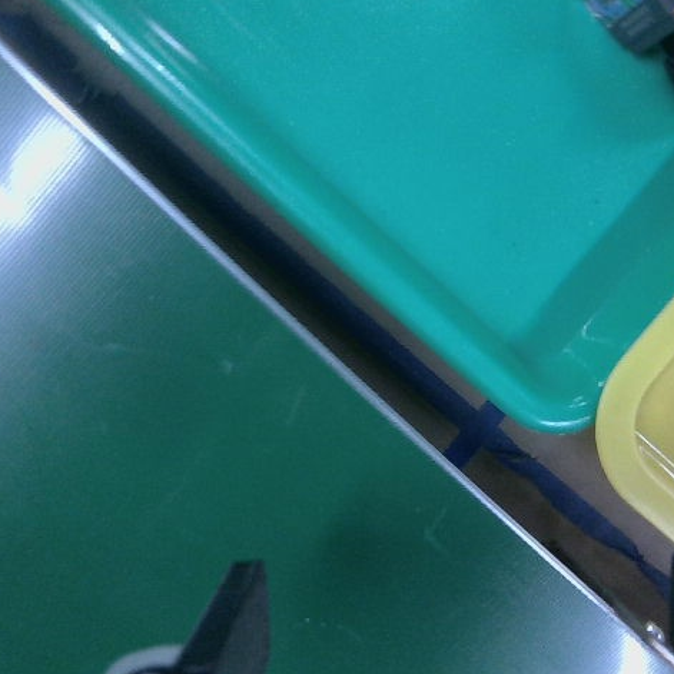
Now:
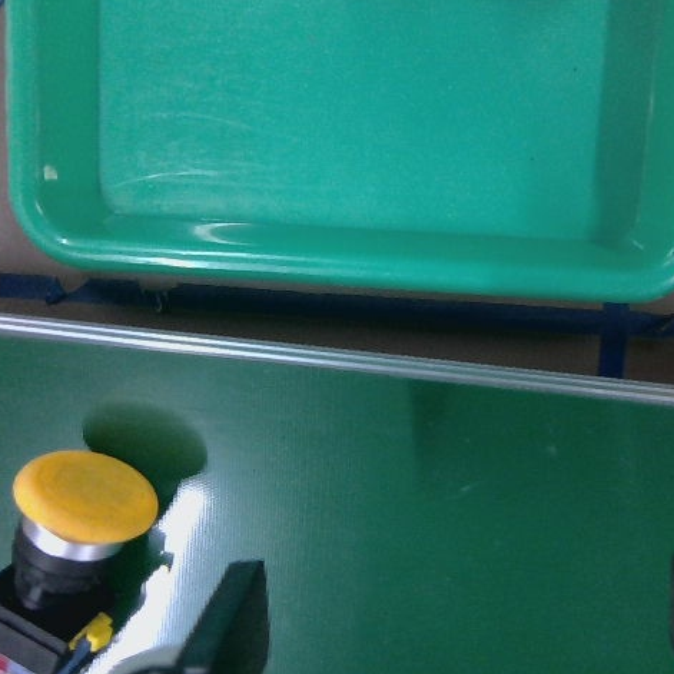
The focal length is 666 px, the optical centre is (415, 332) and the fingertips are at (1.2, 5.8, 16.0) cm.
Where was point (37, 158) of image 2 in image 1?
out of view
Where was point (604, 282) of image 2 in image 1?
[501, 384]
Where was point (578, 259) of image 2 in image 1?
[491, 350]
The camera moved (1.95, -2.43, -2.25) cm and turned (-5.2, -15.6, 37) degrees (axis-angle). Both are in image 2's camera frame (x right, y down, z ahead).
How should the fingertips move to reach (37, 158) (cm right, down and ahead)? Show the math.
In image 1: out of view, so can't triangulate
Estimated depth ≈ 24.1 cm
Right of the camera = (x - centre x) * depth / focal length = (37 - 415) * 24.1 / 666 = -13.7 cm
Down from the camera = (y - centre y) * depth / focal length = (158 - 332) * 24.1 / 666 = -6.3 cm
Offset = (right, down, depth) - fingertips = (-13.7, -6.3, 24.1) - (1.2, 5.8, 16.0) = (-14.9, -12.1, 8.1) cm
Between the fingers? no
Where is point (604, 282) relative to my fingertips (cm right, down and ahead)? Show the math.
In image 1: (501, 384)
Lens distortion: small
With the camera's turn undone = (501, 384) rotated by (5.2, 15.6, -37) degrees = (680, 202)
Disparity in y = 202 - 282 = -80 px
Pixels from centre = 202 - 332 = -130 px
Depth = (focal length * move down - pixels from centre * move ahead) / disparity = (666 * (-2.43) - (-130) * (-2.25)) / (-80) = (-1618.38 - 292.5) / (-80) = -1910.88 / (-80) = 23.9 cm
Right of the camera = (x - centre x) * depth / focal length = (604 - 415) * 23.9 / 666 = 6.8 cm
Down from the camera = (y - centre y) * depth / focal length = (282 - 332) * 23.9 / 666 = -1.8 cm
Offset = (right, down, depth) - fingertips = (6.8, -1.8, 23.9) - (1.2, 5.8, 16.0) = (5.6, -7.6, 7.9) cm
Between the fingers? no
